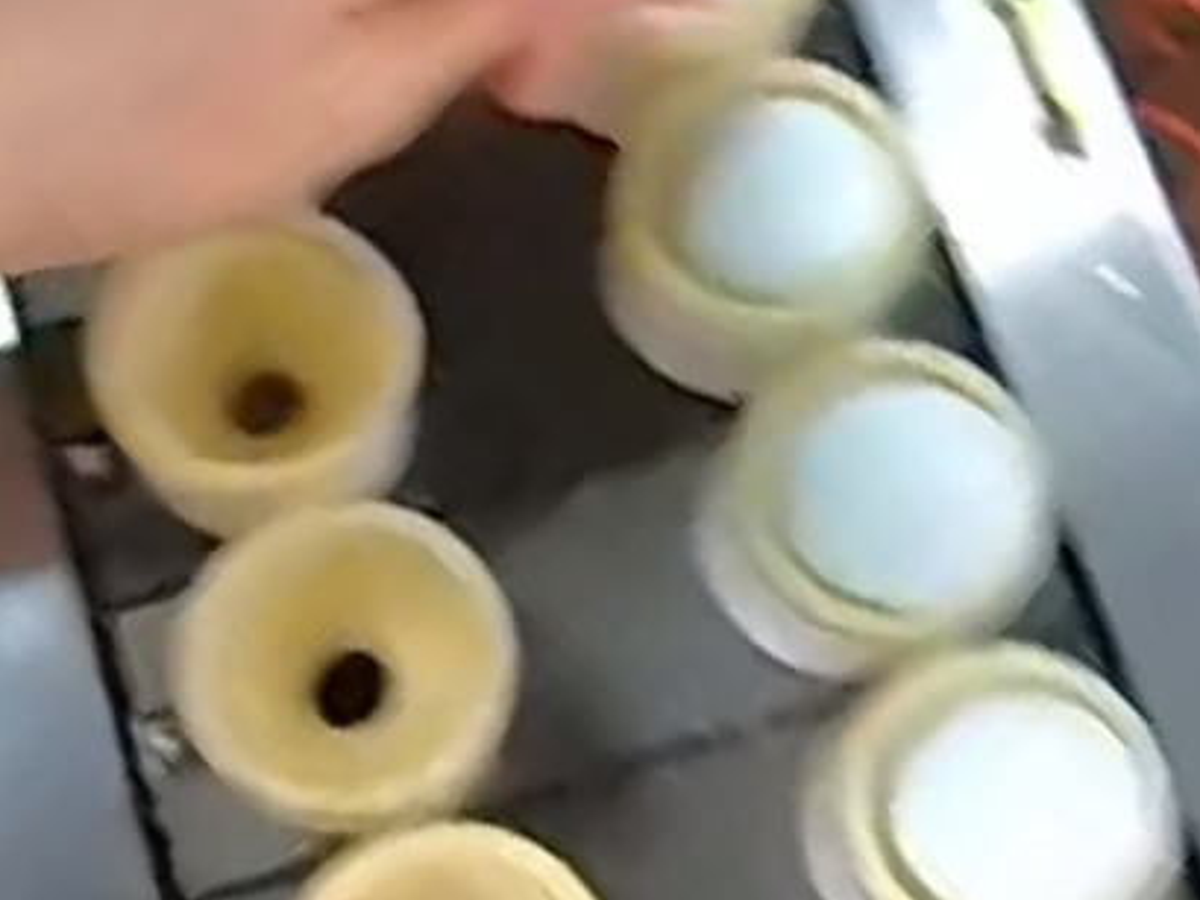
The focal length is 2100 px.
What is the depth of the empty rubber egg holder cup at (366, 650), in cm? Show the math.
Opposite edges: (168, 670), (521, 670)
Real span ≈ 7.0 cm
Span in the image = 521 - 168 = 353 px
Distance from the camera = focal length × real span / span in the image = 2100 × 7.0 / 353 = 41.6 cm
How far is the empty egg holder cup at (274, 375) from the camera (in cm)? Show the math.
Opposite edges: (84, 375), (424, 375)
Real span ≈ 6.9 cm
Span in the image = 424 - 84 = 340 px
Distance from the camera = focal length × real span / span in the image = 2100 × 6.9 / 340 = 42.6 cm
